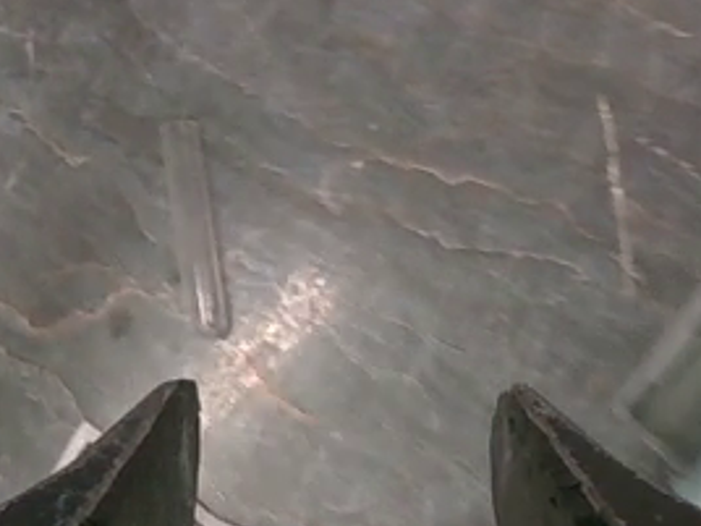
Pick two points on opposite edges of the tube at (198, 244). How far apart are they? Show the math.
Real size ≈ 7.7 cm
Opposite edges: (179, 122), (213, 334)
Size in pixels = √((213 − 179)² + (334 − 122)²) = 215 px
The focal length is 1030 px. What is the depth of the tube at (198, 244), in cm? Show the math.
Distance from the camera = focal length × real size / size in pixels = 1030 × 7.7 / 215 = 36.9 cm
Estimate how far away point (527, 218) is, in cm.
35.1
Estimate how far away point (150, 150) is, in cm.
36.7
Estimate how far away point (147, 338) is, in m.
0.358
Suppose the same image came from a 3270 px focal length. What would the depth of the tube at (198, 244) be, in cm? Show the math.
Distance from the camera = focal length × real size / size in pixels = 3270 × 7.7 / 215 = 117.1 cm
